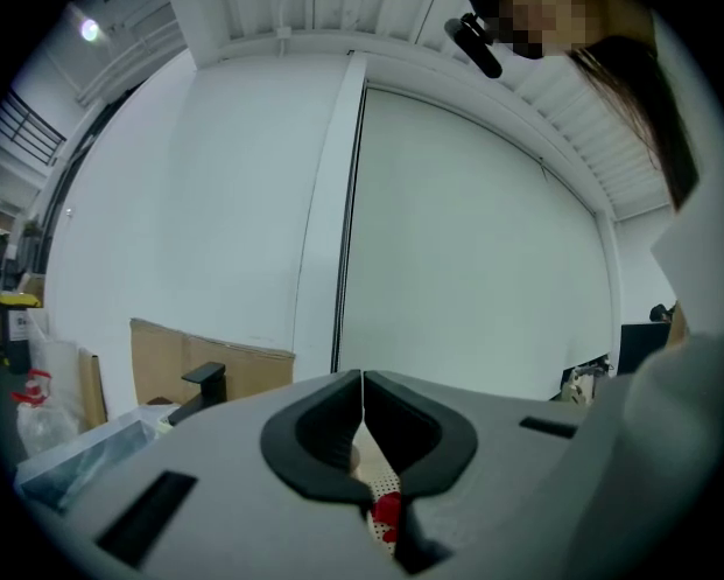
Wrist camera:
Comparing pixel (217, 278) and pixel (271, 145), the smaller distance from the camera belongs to pixel (217, 278).
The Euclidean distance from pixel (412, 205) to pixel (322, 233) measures 0.510 m.
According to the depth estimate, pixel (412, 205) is 0.740 m from the camera.
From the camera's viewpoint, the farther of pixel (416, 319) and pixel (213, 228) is pixel (416, 319).
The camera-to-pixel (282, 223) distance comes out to 0.450 m.
